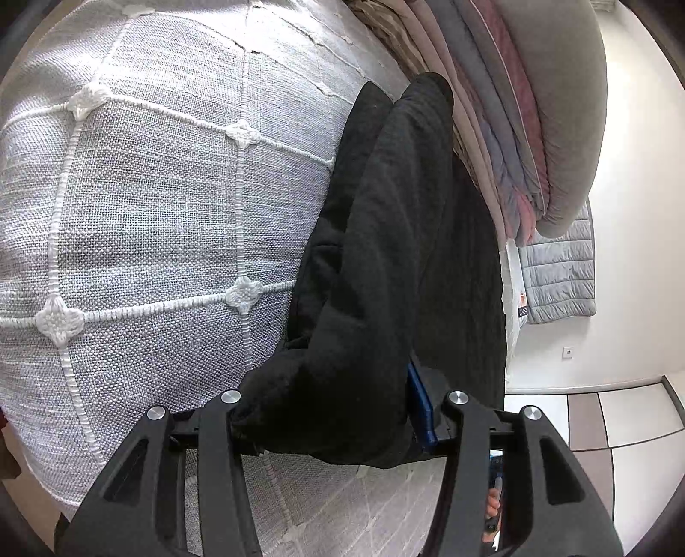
Question: What margin of depth does the black garment at pixel (397, 266) have over the bed at pixel (150, 205)?
Answer: 3.4 cm

Question: What is the distance between the camera and the surface at (272, 228)?
Answer: 11.5 cm

Question: which of the surface at (326, 120) and the surface at (171, 157) does the camera see from farther away
Answer: The surface at (326, 120)

Question: quick q: the surface at (355, 56) farther from cam than the surface at (371, 301)? Return a boolean.
Answer: True

Question: How far from the camera would you say the surface at (189, 250) is?
Answer: 8.4 cm

Question: how far is it the black garment at pixel (397, 266) to the bed at pixel (150, 205)
Answer: 9.8 cm

